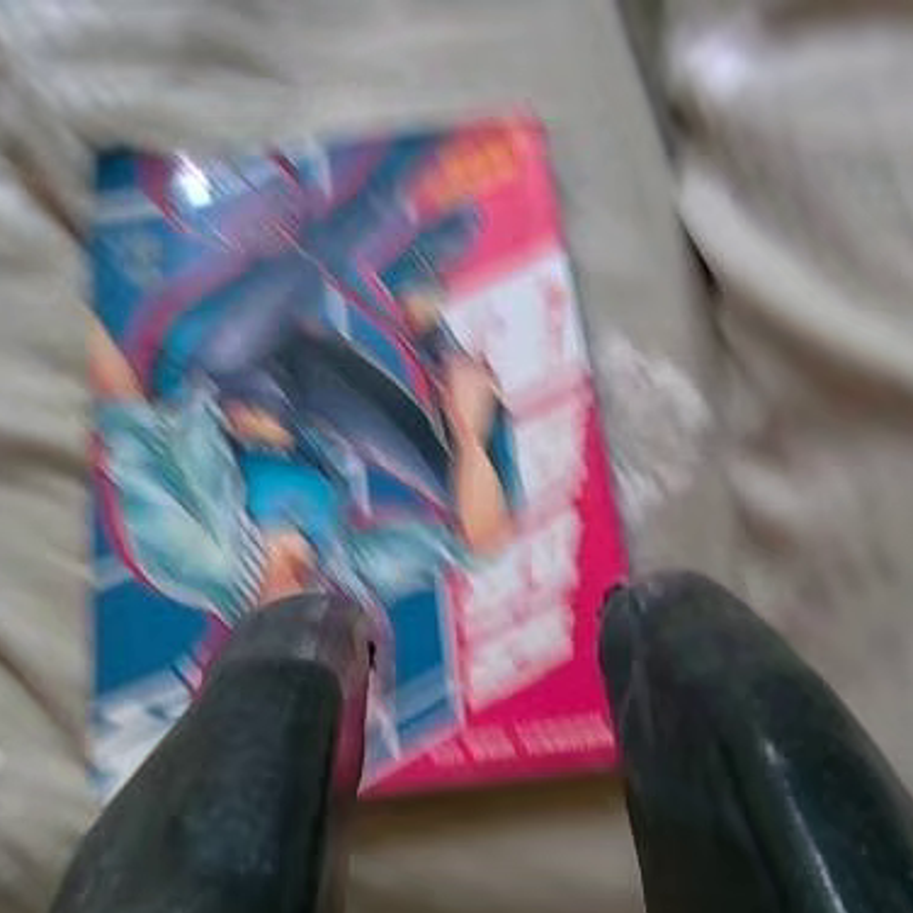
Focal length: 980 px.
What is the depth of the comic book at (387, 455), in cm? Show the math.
True span ≈ 14.9 cm
Endpoints: (93, 455), (603, 455)
Span in the image = 603 − 93 = 510 px
Distance from the camera = focal length × true span / span in the image = 980 × 14.9 / 510 = 28.6 cm
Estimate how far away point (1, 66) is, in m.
0.340
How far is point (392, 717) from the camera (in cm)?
26.5
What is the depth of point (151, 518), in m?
0.279
